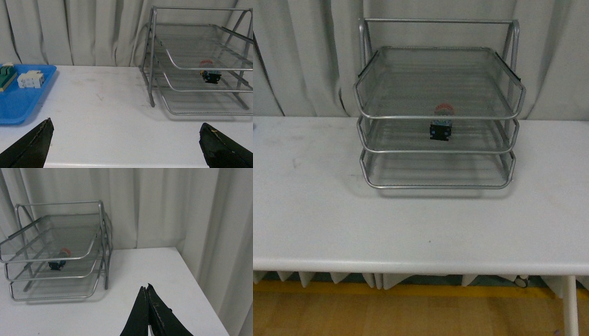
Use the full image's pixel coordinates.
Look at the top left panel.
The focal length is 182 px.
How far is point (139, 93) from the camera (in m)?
0.590
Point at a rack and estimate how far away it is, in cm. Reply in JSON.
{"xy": [151, 57], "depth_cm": 54.5}
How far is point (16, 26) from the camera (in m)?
0.653
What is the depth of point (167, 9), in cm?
61.6
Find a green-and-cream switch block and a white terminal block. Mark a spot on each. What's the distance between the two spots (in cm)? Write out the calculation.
Green-and-cream switch block: at (2, 76), depth ≈ 61.1 cm
White terminal block: at (31, 79), depth ≈ 58.6 cm
Gap in the image plane ≈ 11.0 cm
Depth gap = 61.1 - 58.6 = 2.5 cm
Distance = sqrt(gap in the image plane^2 + depth gap^2) = sqrt(11.0^2 + 2.5^2) = 11.3 cm
